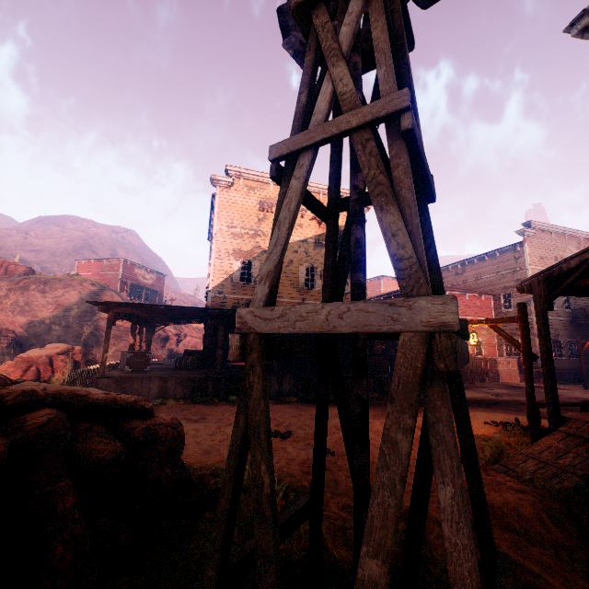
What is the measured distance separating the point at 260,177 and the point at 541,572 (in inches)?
749

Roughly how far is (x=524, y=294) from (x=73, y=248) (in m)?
87.7

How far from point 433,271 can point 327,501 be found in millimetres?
3705

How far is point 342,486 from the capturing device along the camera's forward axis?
15.6ft

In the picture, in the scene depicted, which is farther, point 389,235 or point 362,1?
point 362,1

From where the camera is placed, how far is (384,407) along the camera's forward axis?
11.4 meters

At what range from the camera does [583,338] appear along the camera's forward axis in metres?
24.2

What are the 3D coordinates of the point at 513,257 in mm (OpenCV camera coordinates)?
(18369, -3132, 24750)

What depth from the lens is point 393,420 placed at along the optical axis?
1479 mm

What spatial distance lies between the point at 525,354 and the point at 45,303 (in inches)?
1228

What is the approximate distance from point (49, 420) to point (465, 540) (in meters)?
3.31

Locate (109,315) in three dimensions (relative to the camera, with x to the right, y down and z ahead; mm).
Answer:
(-7232, 807, 11484)

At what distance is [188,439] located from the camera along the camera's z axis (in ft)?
22.6

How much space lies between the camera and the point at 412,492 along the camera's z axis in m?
2.61

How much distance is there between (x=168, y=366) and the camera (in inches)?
650

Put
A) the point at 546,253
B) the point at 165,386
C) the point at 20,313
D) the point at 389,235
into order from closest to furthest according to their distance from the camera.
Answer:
the point at 389,235
the point at 165,386
the point at 20,313
the point at 546,253

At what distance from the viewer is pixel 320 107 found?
91.5 inches

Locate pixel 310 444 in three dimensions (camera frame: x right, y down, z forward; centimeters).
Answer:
(37, 347, 679)

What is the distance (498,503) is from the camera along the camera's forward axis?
3.60 meters

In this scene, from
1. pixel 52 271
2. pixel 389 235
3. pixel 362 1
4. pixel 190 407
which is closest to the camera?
pixel 389 235

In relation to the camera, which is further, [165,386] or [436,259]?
[165,386]

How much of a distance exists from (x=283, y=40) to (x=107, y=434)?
5.62 metres

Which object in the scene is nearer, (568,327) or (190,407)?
(190,407)
